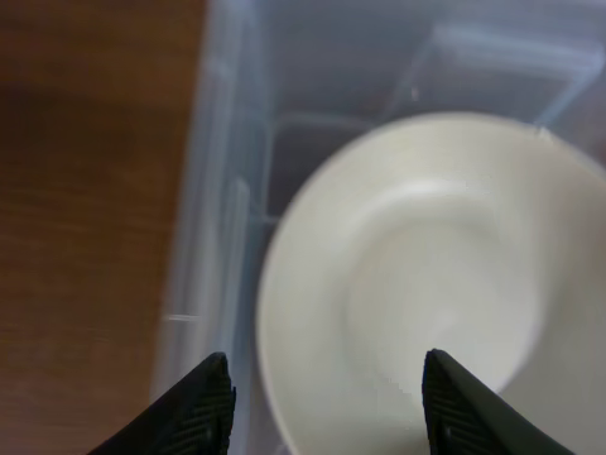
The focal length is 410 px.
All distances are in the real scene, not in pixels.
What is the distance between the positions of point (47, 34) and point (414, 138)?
25.6 cm

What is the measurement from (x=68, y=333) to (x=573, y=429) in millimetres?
279

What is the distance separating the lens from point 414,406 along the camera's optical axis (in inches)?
8.44

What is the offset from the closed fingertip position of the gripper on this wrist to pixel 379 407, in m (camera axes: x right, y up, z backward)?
(0.034, -0.060, -0.115)

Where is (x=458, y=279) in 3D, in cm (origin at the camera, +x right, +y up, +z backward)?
(9.3, -3.1, -23.8)

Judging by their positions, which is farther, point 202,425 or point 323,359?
point 323,359

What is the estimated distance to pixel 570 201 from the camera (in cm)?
21.7

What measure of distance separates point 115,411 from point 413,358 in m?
0.168

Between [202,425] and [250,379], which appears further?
[250,379]

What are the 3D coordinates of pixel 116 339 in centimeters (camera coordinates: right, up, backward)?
(-10.6, -6.4, -24.2)

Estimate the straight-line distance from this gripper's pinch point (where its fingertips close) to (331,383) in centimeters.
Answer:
12.2

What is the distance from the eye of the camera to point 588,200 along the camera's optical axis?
211 mm

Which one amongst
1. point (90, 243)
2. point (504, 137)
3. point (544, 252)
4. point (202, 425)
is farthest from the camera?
point (90, 243)

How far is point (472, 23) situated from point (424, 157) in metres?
0.069

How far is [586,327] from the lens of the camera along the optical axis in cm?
21.6

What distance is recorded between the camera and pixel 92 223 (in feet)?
0.846

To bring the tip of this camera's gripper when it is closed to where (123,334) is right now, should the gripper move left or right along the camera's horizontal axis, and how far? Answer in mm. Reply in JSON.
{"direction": "left", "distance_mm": 109}

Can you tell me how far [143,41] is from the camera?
11.46 inches

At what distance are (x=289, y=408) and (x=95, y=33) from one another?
27.5cm

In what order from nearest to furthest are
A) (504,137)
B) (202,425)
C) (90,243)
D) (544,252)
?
(202,425), (504,137), (544,252), (90,243)

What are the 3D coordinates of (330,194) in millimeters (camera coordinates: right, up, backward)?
(14, 17, -208)

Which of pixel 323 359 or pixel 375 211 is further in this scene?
pixel 375 211

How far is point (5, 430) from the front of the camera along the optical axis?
22.8cm

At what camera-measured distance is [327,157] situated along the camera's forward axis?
27.4cm

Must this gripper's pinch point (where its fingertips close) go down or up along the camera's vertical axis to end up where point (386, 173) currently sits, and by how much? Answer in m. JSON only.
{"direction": "up", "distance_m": 0.063}

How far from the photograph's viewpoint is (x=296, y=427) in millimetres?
173
